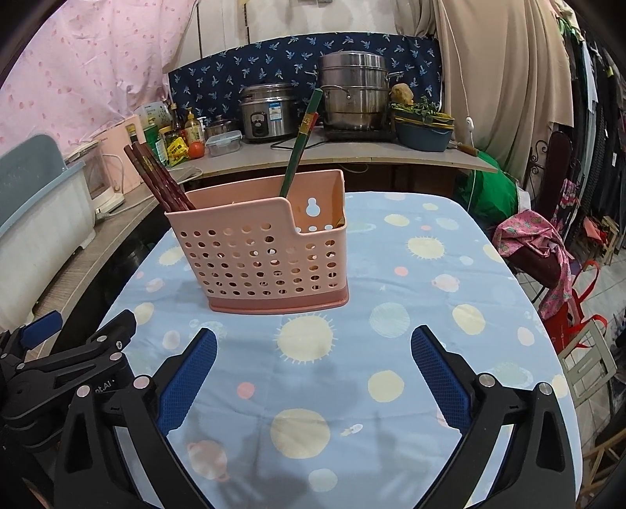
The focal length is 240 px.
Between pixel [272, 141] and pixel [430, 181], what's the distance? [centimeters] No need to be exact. 65 centimeters
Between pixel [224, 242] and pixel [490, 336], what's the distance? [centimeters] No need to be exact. 32 centimeters
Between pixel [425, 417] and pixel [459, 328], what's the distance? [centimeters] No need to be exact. 12 centimeters
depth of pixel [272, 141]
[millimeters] 909 millimeters
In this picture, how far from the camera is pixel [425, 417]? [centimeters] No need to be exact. 17 centimeters
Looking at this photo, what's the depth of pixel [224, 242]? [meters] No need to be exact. 0.23 meters
